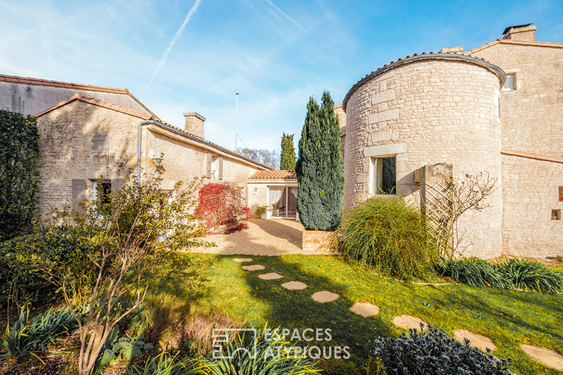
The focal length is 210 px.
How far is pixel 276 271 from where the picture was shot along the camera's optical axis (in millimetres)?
5098

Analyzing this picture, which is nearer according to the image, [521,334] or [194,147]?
[521,334]

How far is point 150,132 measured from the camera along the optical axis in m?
7.34

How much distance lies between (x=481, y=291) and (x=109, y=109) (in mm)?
11083

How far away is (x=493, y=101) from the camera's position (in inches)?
240

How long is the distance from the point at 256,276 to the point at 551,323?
4.73 m

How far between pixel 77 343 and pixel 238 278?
2.59 metres

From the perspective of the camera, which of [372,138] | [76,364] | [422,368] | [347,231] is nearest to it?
[422,368]

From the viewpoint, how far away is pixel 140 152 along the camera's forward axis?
6977 mm

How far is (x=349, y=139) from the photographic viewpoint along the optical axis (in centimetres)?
812

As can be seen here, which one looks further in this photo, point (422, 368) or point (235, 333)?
point (235, 333)

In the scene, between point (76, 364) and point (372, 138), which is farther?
point (372, 138)

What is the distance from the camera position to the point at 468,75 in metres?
5.91

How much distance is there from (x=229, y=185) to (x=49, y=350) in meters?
8.70

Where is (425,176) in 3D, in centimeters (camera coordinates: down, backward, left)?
(-27, -553, -373)

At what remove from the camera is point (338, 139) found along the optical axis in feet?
24.3

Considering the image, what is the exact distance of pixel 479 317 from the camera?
10.4 ft

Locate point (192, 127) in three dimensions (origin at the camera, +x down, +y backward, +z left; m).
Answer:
(-2.89, -10.30, 4.29)

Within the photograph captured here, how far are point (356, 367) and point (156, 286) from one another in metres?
3.64

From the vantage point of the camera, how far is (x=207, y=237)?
27.7ft

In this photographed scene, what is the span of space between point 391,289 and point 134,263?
14.2ft

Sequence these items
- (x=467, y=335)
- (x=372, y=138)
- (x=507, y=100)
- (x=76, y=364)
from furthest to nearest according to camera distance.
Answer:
(x=507, y=100), (x=372, y=138), (x=467, y=335), (x=76, y=364)

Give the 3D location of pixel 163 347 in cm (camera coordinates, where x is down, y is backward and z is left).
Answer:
(176, -235, 129)
